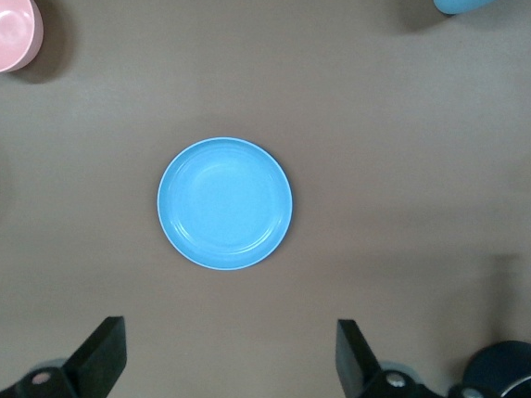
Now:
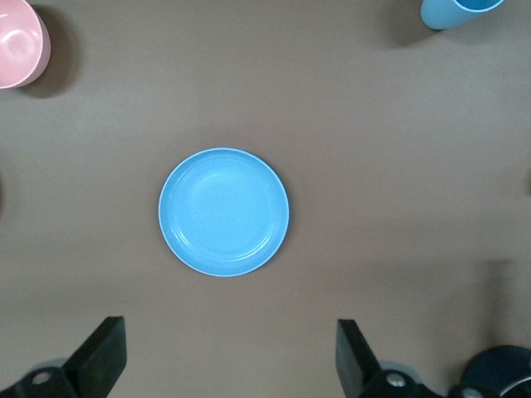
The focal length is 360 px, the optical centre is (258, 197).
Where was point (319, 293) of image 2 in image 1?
[321, 287]
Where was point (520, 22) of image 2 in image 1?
out of view
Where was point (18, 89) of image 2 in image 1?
[10, 74]
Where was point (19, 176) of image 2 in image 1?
[13, 165]
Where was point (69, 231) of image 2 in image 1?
[65, 222]
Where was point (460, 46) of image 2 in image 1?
[473, 32]
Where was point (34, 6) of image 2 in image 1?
out of view
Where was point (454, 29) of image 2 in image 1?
[467, 14]
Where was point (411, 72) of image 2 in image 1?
[421, 60]
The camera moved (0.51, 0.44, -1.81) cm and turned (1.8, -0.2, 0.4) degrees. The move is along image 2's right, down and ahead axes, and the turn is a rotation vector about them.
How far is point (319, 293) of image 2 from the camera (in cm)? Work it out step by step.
Match in image 1: (321, 287)
Lens distortion: small
With the camera's turn undone = (321, 287) rotated by (-1.8, 0.2, -0.4) degrees = (324, 299)
Shift in y = 299 - 293 = 6 px, too small to triangulate
Estimated depth ≈ 58.8 cm
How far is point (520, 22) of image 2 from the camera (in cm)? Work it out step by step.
Match in image 1: out of view, so can't triangulate
Estimated depth ≈ 52.5 cm
